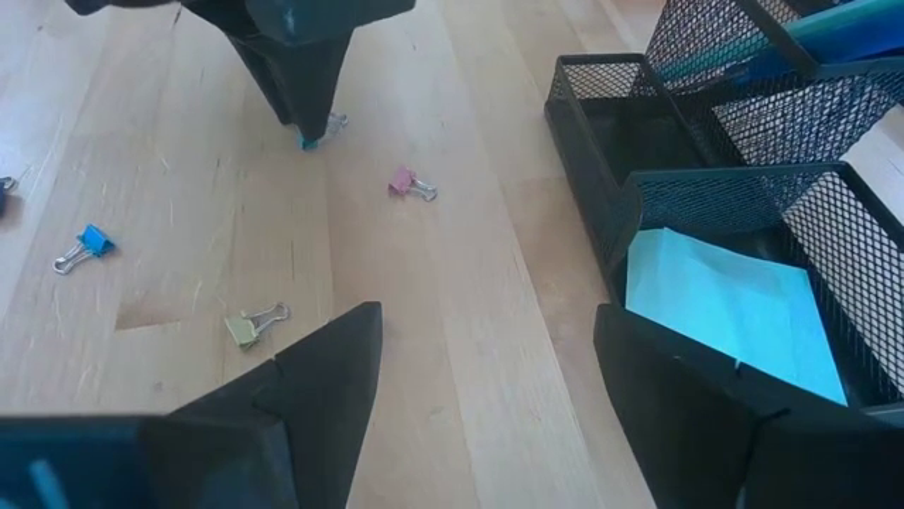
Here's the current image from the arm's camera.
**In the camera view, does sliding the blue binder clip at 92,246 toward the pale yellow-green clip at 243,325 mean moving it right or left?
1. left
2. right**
2.

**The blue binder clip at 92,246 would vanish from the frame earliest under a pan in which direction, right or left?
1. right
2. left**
1.

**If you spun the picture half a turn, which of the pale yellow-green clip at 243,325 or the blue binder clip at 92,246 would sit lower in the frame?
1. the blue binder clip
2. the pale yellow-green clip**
1.

